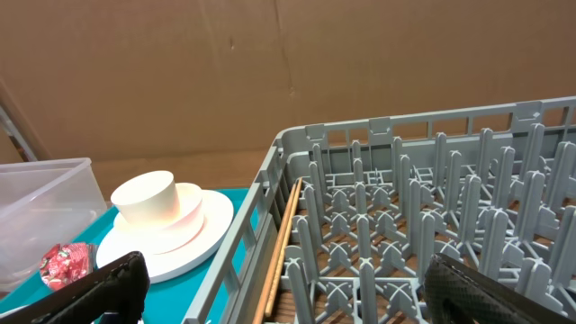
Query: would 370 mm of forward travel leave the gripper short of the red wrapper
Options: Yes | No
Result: No
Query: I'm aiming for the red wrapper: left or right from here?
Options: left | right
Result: left
